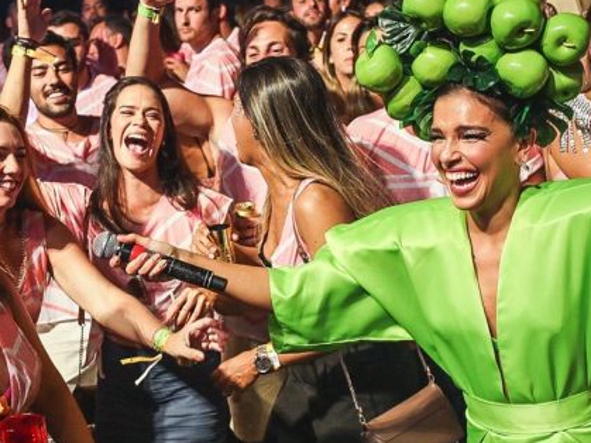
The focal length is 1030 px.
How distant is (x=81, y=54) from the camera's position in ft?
20.8

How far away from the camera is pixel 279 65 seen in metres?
3.53

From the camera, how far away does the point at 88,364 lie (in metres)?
3.87

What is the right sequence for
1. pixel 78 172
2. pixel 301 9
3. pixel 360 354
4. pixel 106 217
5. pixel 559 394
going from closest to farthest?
pixel 559 394, pixel 360 354, pixel 106 217, pixel 78 172, pixel 301 9

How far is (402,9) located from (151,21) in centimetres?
254

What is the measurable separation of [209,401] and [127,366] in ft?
1.05

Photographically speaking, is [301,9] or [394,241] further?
[301,9]

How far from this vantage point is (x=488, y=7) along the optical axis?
2452mm

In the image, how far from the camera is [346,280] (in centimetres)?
262

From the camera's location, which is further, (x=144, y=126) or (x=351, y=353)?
(x=144, y=126)

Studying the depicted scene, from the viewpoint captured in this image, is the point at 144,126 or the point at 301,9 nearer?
the point at 144,126

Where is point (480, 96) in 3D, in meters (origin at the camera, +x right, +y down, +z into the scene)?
(0.43, -0.29, 2.42)

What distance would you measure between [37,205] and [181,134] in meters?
1.50

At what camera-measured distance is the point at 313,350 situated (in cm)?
288

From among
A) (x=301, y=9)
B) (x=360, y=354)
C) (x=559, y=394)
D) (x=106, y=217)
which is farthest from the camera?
(x=301, y=9)

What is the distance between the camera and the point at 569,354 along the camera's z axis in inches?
92.4

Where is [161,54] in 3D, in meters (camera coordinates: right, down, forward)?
(-0.66, -0.82, 5.04)

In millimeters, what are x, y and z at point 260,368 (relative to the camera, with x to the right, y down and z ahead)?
(-108, 452, 3145)

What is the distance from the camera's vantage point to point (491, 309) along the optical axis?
7.97ft

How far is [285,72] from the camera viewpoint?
3.50m

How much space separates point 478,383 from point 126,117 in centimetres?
200

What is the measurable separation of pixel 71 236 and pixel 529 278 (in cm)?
177

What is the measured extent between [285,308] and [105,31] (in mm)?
5059
